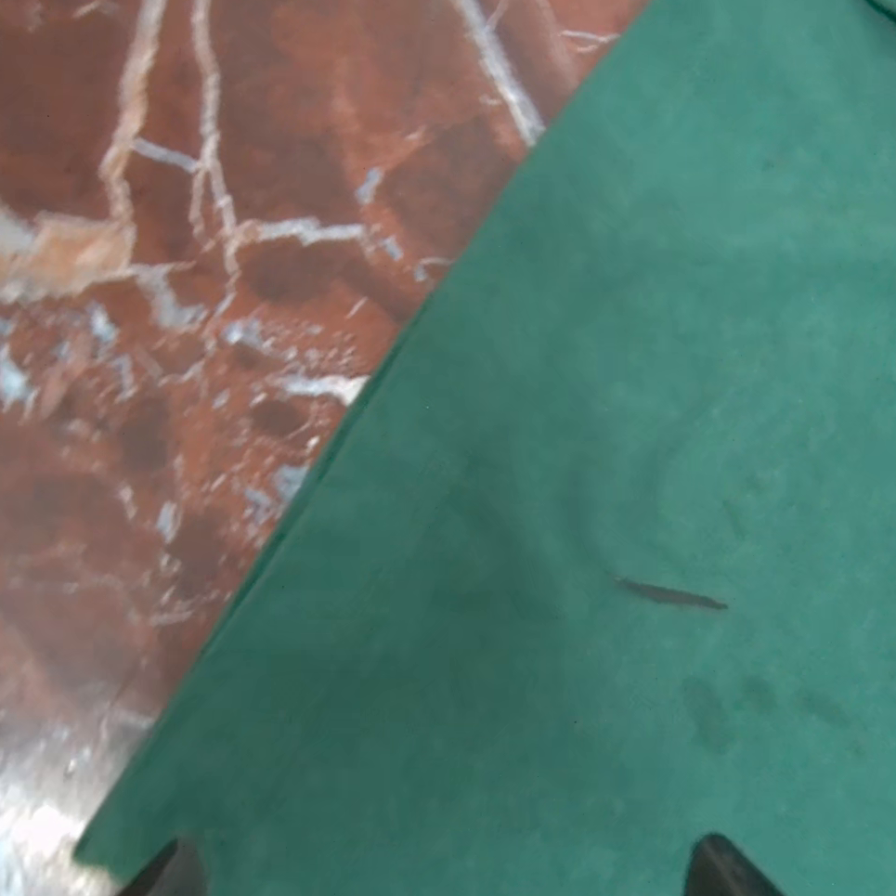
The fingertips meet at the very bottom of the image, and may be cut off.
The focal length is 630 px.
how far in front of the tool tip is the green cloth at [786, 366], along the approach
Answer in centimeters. 9.8 centimeters.
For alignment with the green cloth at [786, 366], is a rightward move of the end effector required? Yes.
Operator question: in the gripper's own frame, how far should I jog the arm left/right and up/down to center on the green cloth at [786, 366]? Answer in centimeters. Right 8.9 centimeters / up 4.8 centimeters.
